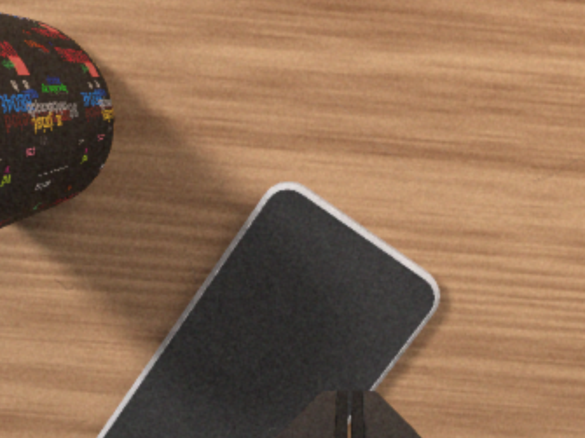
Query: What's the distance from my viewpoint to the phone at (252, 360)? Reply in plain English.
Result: The phone at (252, 360) sits about 0.27 metres away.
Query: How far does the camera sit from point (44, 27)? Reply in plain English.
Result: 0.24 metres or so.
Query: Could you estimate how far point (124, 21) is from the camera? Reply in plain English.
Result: The depth is 0.26 metres.
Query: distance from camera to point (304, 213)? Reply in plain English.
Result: It's 0.25 metres away.
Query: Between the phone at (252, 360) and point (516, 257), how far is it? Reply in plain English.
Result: It's about 0.10 metres.
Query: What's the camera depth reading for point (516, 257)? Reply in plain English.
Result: That's 0.26 metres.
